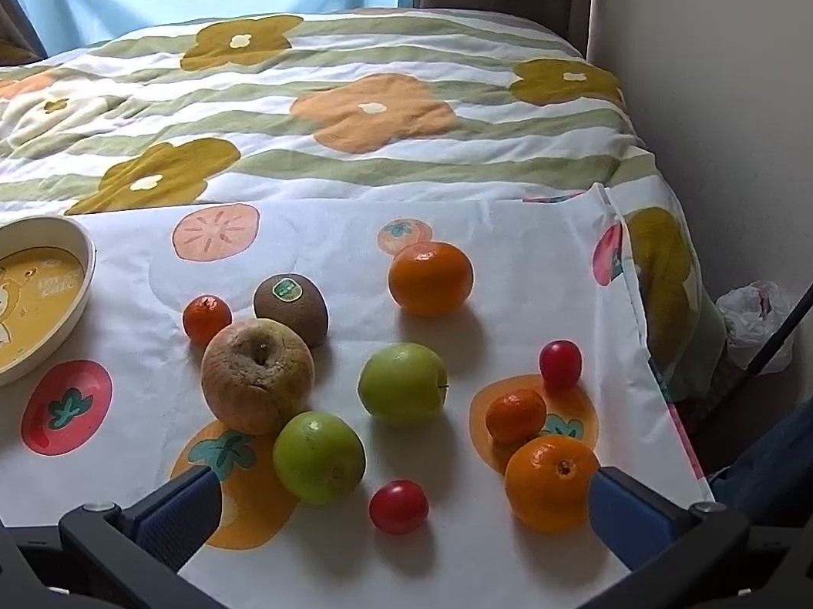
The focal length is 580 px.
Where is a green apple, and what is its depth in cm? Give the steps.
Location: (317, 451)
Edge pixels: (282, 428), (354, 487)
Size in the image = √((354 − 282)² + (487 − 428)²) = 93 px
Actual size ≈ 5.3 cm
Depth = focal length × actual size ÷ size in the image = 580 × 5.3 ÷ 93 = 33.1 cm
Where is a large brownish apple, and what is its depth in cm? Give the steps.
Location: (257, 371)
Edge pixels: (257, 318), (257, 435)
Size in the image = 435 − 318 = 117 px
Actual size ≈ 7.3 cm
Depth = focal length × actual size ÷ size in the image = 580 × 7.3 ÷ 117 = 36.2 cm
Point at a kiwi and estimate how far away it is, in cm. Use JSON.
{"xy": [287, 298], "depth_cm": 39.7}
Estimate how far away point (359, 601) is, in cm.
30.1
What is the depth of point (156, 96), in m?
1.053
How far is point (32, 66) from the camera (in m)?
1.169
